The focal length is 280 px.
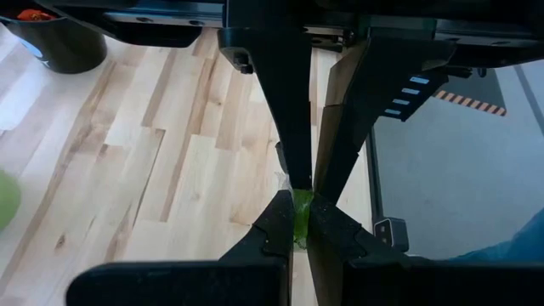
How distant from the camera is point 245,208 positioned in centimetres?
42.5

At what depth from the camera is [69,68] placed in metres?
0.476

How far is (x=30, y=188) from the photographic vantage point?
0.388 m

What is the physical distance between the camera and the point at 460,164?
1820 millimetres

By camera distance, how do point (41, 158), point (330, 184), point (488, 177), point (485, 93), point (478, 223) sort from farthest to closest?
point (485, 93)
point (488, 177)
point (478, 223)
point (41, 158)
point (330, 184)

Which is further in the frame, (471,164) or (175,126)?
(471,164)

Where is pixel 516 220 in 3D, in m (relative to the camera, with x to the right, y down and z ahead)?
(1.504, 0.404, 1.693)

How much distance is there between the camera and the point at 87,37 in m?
0.450

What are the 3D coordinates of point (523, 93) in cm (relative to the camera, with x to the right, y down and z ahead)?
(214.6, -53.2, 235.0)

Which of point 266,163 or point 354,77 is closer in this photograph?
point 354,77

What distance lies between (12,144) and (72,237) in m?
0.183

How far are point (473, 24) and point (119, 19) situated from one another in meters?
0.133

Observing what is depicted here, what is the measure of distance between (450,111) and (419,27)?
2.334m

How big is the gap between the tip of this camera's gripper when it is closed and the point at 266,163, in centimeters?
35.9

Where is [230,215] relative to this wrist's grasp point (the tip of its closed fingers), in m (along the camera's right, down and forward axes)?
(-0.076, 0.072, 0.307)

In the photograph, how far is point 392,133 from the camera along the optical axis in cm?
183.6

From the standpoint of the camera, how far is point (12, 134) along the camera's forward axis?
1.378ft

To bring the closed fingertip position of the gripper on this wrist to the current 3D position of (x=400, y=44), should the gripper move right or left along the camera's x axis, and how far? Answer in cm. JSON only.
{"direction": "right", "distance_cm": 2.9}

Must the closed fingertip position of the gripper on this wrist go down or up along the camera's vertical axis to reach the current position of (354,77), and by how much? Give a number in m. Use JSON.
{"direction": "up", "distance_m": 0.045}

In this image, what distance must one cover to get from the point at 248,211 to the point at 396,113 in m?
0.586

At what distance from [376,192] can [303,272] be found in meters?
0.190

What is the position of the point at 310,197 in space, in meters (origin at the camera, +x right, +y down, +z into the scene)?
(0.013, 0.015, 0.099)

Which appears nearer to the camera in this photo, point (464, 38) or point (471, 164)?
point (464, 38)

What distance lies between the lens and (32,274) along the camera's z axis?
340 millimetres

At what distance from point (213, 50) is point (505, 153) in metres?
2.274

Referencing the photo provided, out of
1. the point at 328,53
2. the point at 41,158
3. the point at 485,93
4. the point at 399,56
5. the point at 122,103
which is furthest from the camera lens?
the point at 485,93

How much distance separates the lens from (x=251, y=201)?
432mm
